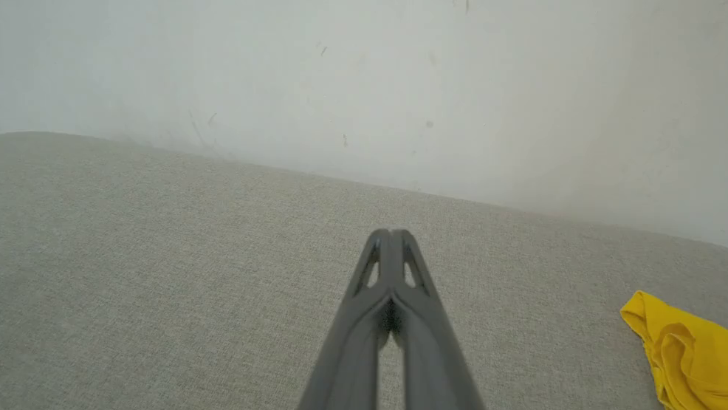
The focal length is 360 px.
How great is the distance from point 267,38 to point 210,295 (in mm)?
376

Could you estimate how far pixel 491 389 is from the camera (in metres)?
0.22

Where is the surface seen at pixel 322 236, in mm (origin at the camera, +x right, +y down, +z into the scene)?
(-38, 29, 338)

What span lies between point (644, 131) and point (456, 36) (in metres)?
0.27

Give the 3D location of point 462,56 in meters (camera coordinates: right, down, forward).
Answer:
(0.124, -0.187, 0.443)

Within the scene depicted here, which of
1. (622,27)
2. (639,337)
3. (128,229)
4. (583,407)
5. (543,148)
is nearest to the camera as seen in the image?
(583,407)

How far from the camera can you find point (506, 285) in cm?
29.4

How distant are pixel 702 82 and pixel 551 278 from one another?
319 mm

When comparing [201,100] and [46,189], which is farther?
[201,100]

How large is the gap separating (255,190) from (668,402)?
386 millimetres

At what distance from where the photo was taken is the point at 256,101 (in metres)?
0.56

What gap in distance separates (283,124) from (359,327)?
52.9 cm

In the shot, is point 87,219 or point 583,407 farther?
point 87,219

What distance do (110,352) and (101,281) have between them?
0.07 meters

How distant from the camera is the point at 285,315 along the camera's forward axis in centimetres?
26.2

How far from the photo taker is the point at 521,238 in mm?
356

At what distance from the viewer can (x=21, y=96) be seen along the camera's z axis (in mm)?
688

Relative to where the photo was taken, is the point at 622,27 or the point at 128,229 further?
the point at 622,27

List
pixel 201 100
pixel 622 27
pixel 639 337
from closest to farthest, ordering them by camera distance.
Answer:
pixel 639 337 < pixel 622 27 < pixel 201 100

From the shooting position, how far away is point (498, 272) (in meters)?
0.31

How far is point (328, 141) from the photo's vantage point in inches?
22.02

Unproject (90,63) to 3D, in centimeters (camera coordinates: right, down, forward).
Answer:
(-45.1, -23.3, 61.0)

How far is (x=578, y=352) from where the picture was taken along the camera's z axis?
0.24 m
